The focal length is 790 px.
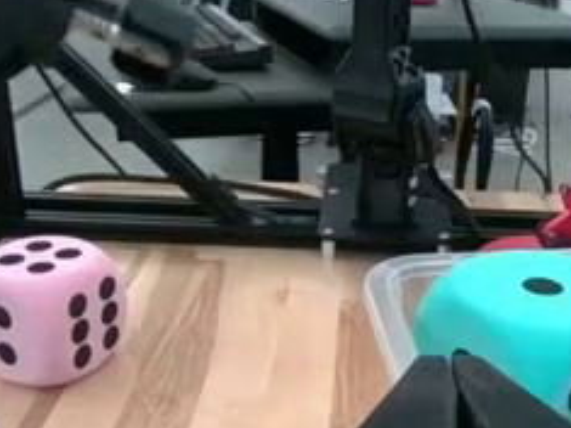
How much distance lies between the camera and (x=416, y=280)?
36.7 centimetres

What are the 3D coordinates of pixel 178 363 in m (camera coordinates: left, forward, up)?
(0.074, 0.566, -0.106)

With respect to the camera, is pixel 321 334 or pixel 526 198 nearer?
pixel 321 334

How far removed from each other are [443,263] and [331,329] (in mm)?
245

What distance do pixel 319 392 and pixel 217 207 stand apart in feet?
0.88

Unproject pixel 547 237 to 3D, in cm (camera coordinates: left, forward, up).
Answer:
(-21.3, 62.3, -1.9)

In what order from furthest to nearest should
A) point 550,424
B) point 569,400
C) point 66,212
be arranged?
point 66,212, point 569,400, point 550,424

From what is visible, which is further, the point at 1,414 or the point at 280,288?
the point at 280,288

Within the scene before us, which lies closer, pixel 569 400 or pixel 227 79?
pixel 569 400

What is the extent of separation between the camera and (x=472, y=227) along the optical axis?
739mm

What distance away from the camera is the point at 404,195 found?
2.436 ft

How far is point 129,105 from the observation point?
0.73 m

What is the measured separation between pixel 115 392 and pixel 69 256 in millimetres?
97

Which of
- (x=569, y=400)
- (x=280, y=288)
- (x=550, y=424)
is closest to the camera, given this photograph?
(x=550, y=424)

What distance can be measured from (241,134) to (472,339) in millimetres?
772

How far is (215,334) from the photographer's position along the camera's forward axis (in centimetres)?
60.6

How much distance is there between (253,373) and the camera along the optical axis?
555mm

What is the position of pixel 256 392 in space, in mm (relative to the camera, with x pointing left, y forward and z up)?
(18, 532, -120)

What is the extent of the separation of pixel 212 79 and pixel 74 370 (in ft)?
1.90

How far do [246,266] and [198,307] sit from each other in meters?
0.09

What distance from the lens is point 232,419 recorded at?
1.662ft

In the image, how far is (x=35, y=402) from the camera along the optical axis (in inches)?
20.66

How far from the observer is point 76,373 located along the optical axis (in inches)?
21.21
